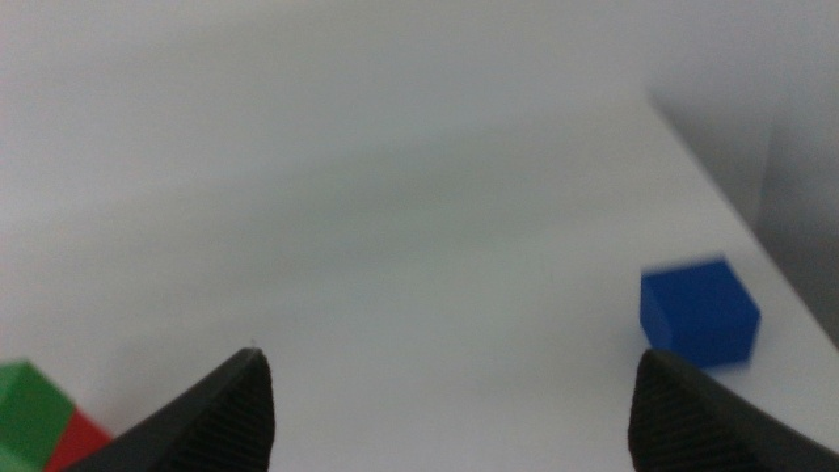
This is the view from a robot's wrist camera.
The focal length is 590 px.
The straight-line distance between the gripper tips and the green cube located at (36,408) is 0.32 m.
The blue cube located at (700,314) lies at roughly 0.32 m from the camera.
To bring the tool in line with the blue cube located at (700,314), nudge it right.
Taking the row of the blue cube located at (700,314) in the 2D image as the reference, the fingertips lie below it.
